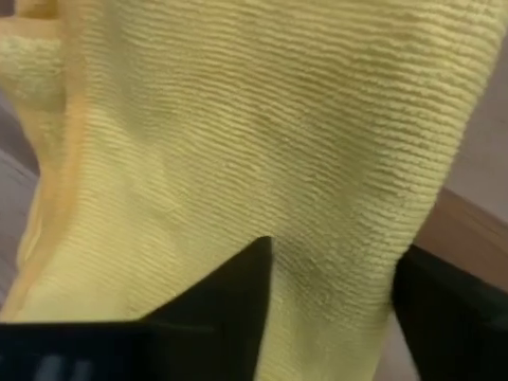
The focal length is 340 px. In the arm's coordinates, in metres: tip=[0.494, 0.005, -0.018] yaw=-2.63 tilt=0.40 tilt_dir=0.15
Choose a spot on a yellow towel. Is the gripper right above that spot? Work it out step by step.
Yellow towel: at (236, 121)
Where the gripper would land: (334, 248)
Offset right in the picture ≈ -0.029 m
Offset up in the picture ≈ 0.039 m
Picture right, in the arm's axes = (cos(yaw), sin(yaw)) = (cos(-2.63), sin(-2.63)) = (-0.872, -0.490)
Picture up, in the arm's axes = (-sin(yaw), cos(yaw)) = (0.490, -0.872)
Move = offset right × picture right + offset up × picture up = -0.029 × (-0.872, -0.490) + 0.039 × (0.490, -0.872) = (0.044, -0.020) m
Goal = tip + move = (0.494, 0.005) + (0.044, -0.020) = (0.538, -0.015) m
Distance to move = √(0.044² + (-0.020)²) = 0.048 m
Lined up (within 0.02 m)? 0.048 ≥ 0.02, so no
